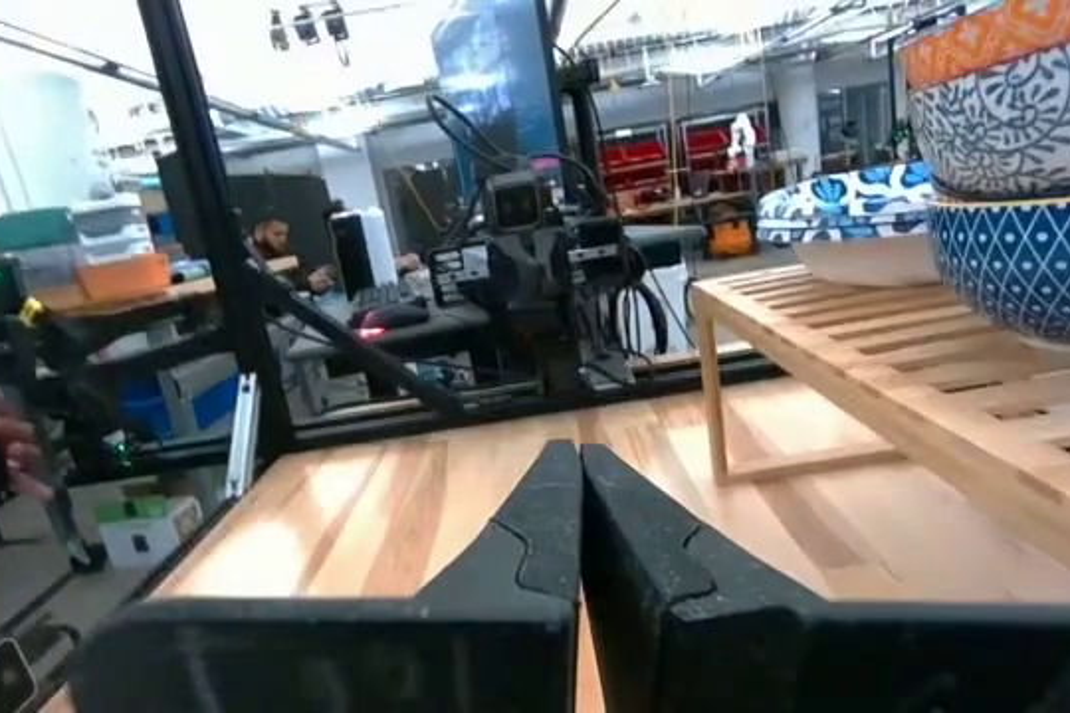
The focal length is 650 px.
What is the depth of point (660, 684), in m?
0.061
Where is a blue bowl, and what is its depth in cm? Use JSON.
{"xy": [1041, 258], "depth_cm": 20.7}
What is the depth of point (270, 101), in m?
4.518
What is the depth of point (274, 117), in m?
4.535
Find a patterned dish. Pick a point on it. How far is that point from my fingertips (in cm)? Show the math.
Where the fingertips would meet: at (581, 469), depth ≈ 10.9 cm
Patterned dish: at (1029, 127), depth ≈ 19.4 cm
Forward = object depth - fingertip depth = 19.4 - 10.9 = 8.5 cm
Right of the fingertips ≈ 14.5 cm
Down from the fingertips ≈ -8.9 cm
Total distance = √(forward² + right² + down²) = √(8.5² + 14.5² + (-8.9)²) = 19.0 cm
